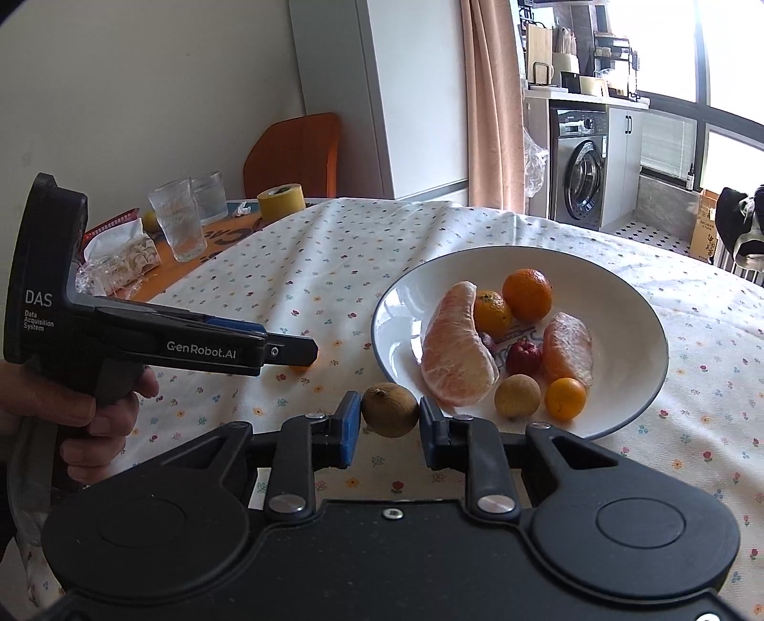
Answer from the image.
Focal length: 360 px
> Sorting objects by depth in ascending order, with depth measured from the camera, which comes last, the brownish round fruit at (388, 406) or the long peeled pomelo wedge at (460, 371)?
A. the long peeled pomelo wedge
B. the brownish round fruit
A
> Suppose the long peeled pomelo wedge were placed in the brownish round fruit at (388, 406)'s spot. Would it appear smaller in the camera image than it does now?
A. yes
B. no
B
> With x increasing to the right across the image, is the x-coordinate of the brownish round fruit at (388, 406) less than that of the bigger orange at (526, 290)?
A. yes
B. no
A
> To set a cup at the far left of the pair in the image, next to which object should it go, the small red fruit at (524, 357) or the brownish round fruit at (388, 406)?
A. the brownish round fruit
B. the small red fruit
A
